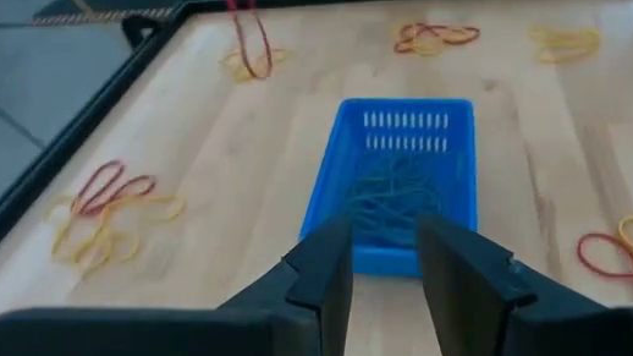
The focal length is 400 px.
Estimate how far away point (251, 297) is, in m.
0.061
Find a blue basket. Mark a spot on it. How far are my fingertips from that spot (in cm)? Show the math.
Where the fingertips would meet: at (384, 233), depth ~ 11.0 cm
Blue basket: at (402, 178), depth ~ 34.8 cm
Forward = object depth - fingertip depth = 34.8 - 11.0 = 23.8 cm
Right of the fingertips ~ 3.8 cm
Down from the fingertips ~ -0.7 cm
Straight-line distance = sqrt(forward**2 + right**2 + down**2) = sqrt(23.8**2 + 3.8**2 + (-0.7)**2) = 24.1 cm
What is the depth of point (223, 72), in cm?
52.5
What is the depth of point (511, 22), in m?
0.504
